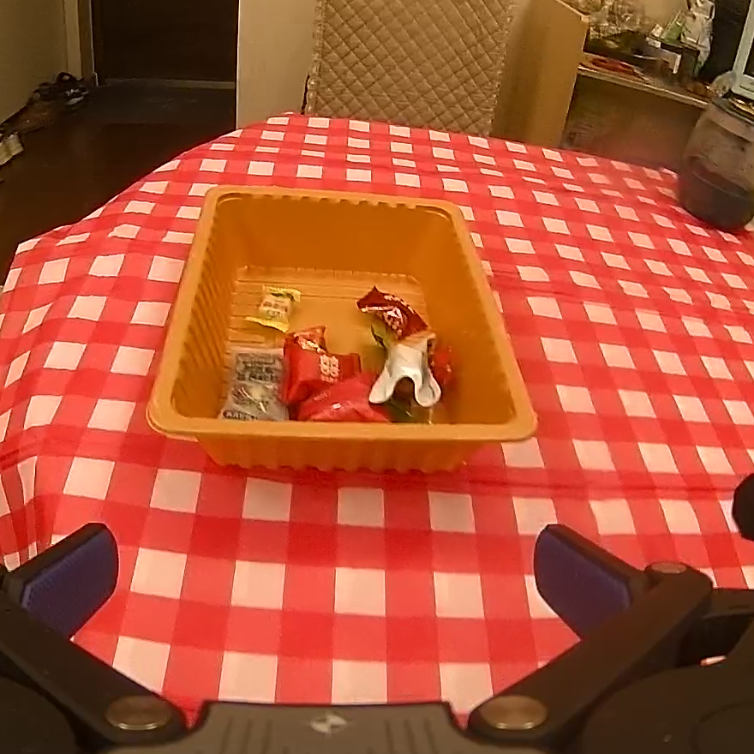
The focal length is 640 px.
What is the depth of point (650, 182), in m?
0.807
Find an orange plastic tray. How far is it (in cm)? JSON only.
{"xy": [332, 248], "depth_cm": 54.5}
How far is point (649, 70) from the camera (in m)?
1.192
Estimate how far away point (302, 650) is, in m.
0.307
